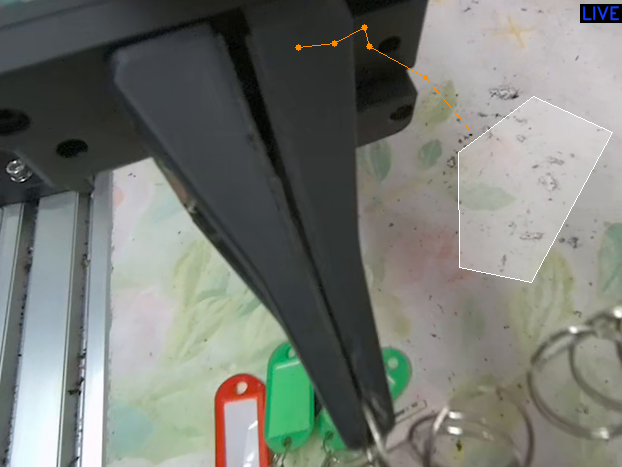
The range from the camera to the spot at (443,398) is 23.4 centimetres.
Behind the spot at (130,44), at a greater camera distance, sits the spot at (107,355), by 17.1 centimetres.
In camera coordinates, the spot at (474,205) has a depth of 28.2 centimetres.
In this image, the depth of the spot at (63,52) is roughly 9.9 centimetres.
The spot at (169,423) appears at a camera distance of 25.0 centimetres.
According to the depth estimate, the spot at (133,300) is 28.5 centimetres from the camera.
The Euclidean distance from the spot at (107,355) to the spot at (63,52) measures 19.9 centimetres.
